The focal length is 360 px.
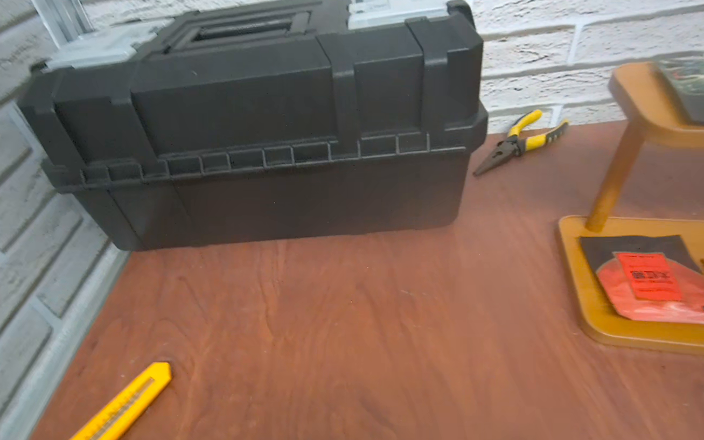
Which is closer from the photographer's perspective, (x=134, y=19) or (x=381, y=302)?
(x=381, y=302)

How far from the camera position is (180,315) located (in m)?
0.362

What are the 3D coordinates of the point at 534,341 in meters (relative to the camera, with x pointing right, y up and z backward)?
(0.151, -0.096, -0.300)

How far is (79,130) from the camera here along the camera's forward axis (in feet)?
1.078

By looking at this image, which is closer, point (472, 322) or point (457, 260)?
point (472, 322)

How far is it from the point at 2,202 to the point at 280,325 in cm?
28.1

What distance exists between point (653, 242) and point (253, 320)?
1.251 feet

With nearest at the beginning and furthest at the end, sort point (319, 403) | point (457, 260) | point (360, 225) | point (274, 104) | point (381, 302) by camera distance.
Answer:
point (319, 403) < point (274, 104) < point (381, 302) < point (457, 260) < point (360, 225)

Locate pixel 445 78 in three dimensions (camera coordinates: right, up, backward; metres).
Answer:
(0.073, 0.101, -0.299)

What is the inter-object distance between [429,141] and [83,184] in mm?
338

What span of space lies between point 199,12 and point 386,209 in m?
0.312

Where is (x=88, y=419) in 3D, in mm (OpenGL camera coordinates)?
(-228, -162, -290)

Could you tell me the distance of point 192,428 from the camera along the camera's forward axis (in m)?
0.275

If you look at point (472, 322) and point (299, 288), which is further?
point (299, 288)

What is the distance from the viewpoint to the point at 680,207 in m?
0.394

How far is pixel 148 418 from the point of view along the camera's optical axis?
0.935 ft

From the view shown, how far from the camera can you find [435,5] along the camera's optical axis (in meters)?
0.330

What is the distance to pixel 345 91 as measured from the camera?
29.9cm

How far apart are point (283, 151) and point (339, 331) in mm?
161

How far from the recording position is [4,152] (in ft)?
1.112

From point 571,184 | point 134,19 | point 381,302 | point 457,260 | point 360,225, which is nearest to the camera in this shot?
point 381,302

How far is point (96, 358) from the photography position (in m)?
0.335

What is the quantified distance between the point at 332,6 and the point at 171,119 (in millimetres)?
191
